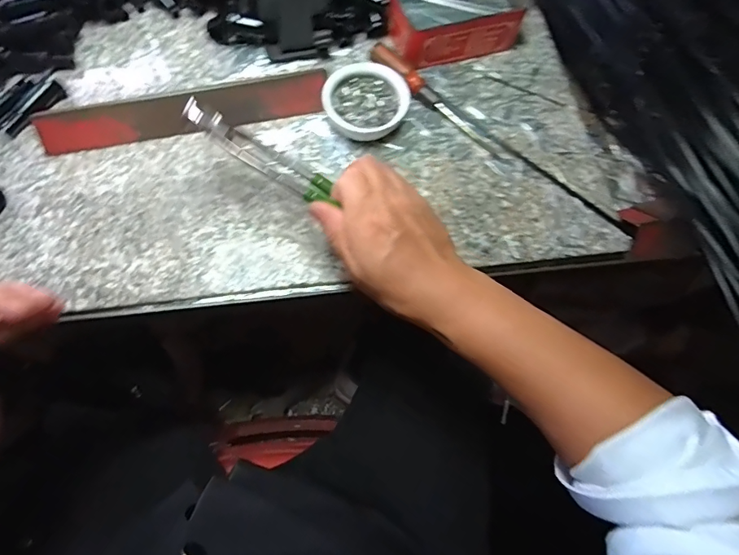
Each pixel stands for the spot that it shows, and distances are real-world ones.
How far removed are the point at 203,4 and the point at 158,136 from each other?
15.8 cm

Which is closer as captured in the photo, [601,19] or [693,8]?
[693,8]

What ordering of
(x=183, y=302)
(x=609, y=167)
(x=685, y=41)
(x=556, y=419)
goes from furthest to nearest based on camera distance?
(x=609, y=167)
(x=685, y=41)
(x=183, y=302)
(x=556, y=419)

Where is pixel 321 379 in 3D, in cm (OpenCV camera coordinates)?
(-11.6, 22.8, 104.8)

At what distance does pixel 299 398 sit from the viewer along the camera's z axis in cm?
105.1

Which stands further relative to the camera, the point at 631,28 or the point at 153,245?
the point at 631,28

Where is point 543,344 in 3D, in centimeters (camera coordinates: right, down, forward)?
(10.4, 4.0, 29.7)

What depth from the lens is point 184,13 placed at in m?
0.44

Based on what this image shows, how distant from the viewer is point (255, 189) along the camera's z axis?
1.258 feet

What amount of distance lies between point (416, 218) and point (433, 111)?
16.4cm

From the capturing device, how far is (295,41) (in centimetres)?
41.4

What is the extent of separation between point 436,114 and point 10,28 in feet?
1.33

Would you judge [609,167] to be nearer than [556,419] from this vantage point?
No

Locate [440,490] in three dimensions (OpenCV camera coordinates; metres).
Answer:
(0.067, 0.210, 0.482)

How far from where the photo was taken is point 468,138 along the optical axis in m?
0.42

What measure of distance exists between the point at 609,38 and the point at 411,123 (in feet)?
0.70

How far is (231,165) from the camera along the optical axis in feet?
1.27

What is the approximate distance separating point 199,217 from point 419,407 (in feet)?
1.03

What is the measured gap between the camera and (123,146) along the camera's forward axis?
38.0 cm

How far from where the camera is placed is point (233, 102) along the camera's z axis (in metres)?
0.39

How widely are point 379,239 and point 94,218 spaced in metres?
0.25

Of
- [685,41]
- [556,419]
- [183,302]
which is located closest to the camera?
[556,419]

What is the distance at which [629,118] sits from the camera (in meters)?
0.44
